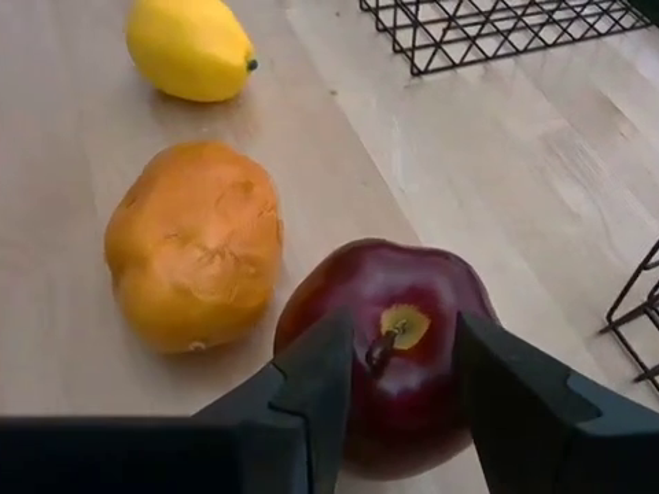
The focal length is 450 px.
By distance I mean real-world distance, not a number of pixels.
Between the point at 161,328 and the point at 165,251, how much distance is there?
0.083ft

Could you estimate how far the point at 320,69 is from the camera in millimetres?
286

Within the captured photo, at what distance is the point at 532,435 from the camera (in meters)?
0.065

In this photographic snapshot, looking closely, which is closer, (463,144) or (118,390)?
(118,390)

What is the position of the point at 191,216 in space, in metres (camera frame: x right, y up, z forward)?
(-0.047, 0.010, 0.156)

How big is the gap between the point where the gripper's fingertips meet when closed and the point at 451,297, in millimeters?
13

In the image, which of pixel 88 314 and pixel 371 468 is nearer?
pixel 371 468

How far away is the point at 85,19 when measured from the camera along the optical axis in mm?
292

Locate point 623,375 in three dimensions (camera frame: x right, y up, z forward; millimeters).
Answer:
(137, -60, 193)

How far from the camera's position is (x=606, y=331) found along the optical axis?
203 millimetres

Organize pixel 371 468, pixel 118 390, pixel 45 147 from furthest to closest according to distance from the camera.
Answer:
pixel 45 147, pixel 118 390, pixel 371 468

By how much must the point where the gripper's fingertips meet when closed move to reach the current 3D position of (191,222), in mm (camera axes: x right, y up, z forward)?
(-66, 27, 47)

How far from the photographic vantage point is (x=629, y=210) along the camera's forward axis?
24.5 centimetres

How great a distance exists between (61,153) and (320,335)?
0.690ft

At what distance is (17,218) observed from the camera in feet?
0.703

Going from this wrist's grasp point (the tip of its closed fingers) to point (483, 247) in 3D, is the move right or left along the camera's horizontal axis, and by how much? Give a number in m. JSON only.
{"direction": "right", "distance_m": 0.060}

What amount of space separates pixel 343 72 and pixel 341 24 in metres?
0.052

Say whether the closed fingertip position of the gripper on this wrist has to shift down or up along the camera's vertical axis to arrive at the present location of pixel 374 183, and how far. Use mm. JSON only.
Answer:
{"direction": "up", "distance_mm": 54}

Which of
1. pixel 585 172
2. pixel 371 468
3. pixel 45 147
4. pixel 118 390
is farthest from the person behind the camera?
pixel 585 172

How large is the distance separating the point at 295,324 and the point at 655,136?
0.296 metres

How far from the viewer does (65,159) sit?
0.766ft

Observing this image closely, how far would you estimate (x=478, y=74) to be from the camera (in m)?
0.297

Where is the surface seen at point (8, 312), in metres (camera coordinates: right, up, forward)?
(-0.130, -0.027, 0.191)

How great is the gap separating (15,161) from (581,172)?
30.9cm

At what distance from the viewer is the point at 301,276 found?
209mm

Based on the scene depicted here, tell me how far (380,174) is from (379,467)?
0.170m

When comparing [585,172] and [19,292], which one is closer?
[19,292]
